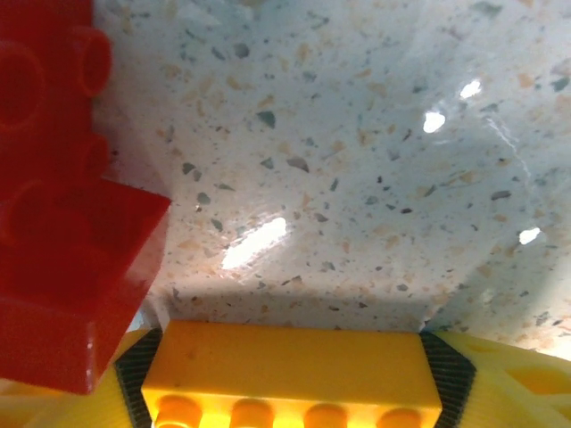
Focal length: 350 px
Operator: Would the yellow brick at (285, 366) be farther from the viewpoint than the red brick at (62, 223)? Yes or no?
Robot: Yes.
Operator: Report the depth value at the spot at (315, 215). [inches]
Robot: Looks like 2.8 inches.
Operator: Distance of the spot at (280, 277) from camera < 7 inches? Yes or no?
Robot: Yes.
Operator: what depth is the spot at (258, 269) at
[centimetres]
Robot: 7.9 centimetres.
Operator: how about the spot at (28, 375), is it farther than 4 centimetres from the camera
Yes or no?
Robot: Yes.
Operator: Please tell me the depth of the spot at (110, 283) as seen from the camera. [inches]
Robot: Around 2.0 inches.
